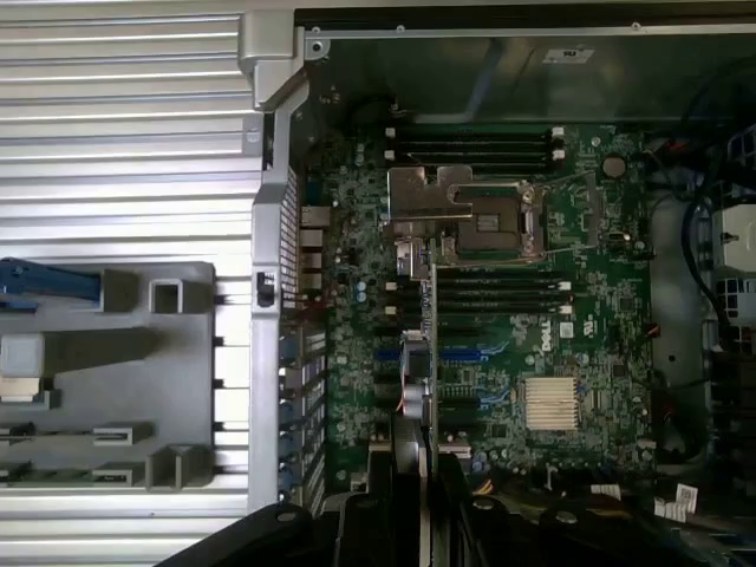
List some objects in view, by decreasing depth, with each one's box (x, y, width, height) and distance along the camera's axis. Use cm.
black memory slot: [390, 139, 165, 15], 41.8 cm
black memory slot: [396, 150, 153, 15], 41.8 cm
black memory slot: [393, 156, 161, 18], 41.7 cm
black memory slot: [393, 126, 159, 18], 41.7 cm
green motherboard: [305, 125, 349, 368], 41.1 cm
black memory slot: [437, 267, 129, 17], 41.1 cm
black memory slot: [438, 302, 125, 17], 41.0 cm
black memory slot: [438, 280, 122, 14], 41.0 cm
black memory slot: [397, 287, 175, 15], 41.0 cm
black memory slot: [437, 296, 132, 15], 41.0 cm
beige heat sink: [526, 377, 53, 54], 39.9 cm

